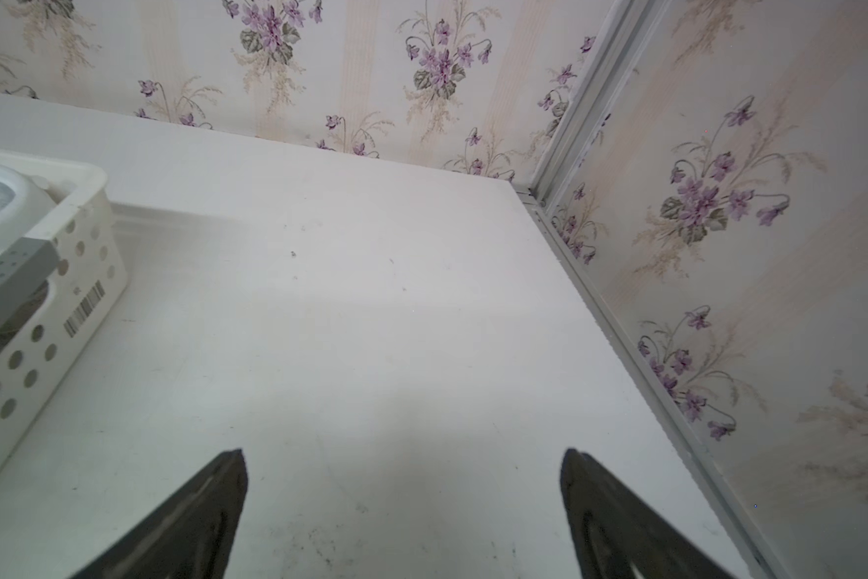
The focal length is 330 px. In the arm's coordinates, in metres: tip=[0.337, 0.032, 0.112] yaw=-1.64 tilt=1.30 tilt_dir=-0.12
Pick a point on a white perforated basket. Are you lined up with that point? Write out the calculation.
White perforated basket: pixel (96, 265)
Where the gripper would land, going straight down: (358, 554)
Error right in the picture ≈ -0.172 m
Error up in the picture ≈ 0.112 m
Picture right, in the arm's axes = (cos(yaw), sin(yaw)) = (cos(-1.64), sin(-1.64)) = (-0.069, -0.998)
Picture up, in the arm's axes = (-sin(yaw), cos(yaw)) = (0.998, -0.069)
Move = error right · picture right + error up · picture up = -0.172 · (-0.069, -0.998) + 0.112 · (0.998, -0.069) = (0.124, 0.164) m
Target = tip + move = (0.337, 0.032) + (0.124, 0.164) = (0.461, 0.196) m
Length of the move = √(0.124² + 0.164²) = 0.206 m
Lined up (within 0.02 m)? 0.206 ≥ 0.02, so no
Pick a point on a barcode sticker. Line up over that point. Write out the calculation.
Barcode sticker: pixel (96, 293)
Where the gripper would land, going straight down: (358, 554)
Error right in the picture ≈ -0.174 m
Error up in the picture ≈ 0.105 m
Picture right, in the arm's axes = (cos(yaw), sin(yaw)) = (cos(-1.64), sin(-1.64)) = (-0.069, -0.998)
Picture up, in the arm's axes = (-sin(yaw), cos(yaw)) = (0.998, -0.069)
Move = error right · picture right + error up · picture up = -0.174 · (-0.069, -0.998) + 0.105 · (0.998, -0.069) = (0.117, 0.166) m
Target = tip + move = (0.337, 0.032) + (0.117, 0.166) = (0.454, 0.198) m
Length of the move = √(0.117² + 0.166²) = 0.203 m
Lined up before moving (within 0.02 m)? 0.203 ≥ 0.02, so no
